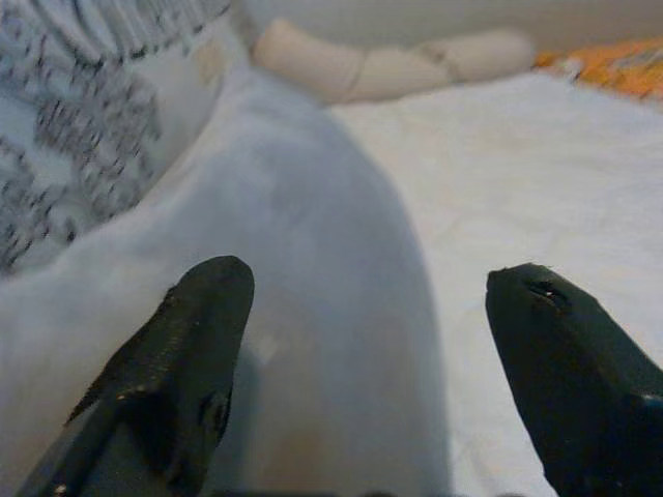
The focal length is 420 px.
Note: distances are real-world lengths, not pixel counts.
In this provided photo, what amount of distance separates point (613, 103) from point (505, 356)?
0.971 metres

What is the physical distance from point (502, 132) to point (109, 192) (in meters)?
0.737

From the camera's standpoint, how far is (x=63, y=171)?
0.202 metres

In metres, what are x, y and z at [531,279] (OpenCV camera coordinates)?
(0.041, 0.005, 0.088)

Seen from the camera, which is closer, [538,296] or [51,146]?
[538,296]

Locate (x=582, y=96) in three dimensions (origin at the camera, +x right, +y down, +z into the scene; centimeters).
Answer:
(52.0, -32.9, 88.8)

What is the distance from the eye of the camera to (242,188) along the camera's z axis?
0.582 feet

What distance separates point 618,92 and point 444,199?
58.6 centimetres

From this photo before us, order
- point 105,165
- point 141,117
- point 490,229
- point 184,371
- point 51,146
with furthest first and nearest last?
point 490,229 > point 141,117 > point 105,165 > point 51,146 > point 184,371

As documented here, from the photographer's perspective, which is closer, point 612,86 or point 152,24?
point 152,24

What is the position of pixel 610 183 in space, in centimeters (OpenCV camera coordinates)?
(37.9, -9.6, 58.2)

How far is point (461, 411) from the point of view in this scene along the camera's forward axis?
0.314 metres

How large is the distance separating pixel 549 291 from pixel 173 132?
1.046 ft

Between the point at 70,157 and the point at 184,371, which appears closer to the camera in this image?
the point at 184,371

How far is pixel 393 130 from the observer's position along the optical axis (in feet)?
2.756

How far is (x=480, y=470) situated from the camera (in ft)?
0.912

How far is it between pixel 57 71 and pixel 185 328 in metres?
0.220

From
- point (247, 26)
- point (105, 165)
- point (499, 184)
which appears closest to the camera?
point (105, 165)

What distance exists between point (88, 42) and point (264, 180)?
16.5cm

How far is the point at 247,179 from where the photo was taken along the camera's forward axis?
7.25 inches

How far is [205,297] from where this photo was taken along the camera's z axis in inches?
3.10

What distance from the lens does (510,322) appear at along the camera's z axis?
9.0 cm

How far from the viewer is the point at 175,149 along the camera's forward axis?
0.328m
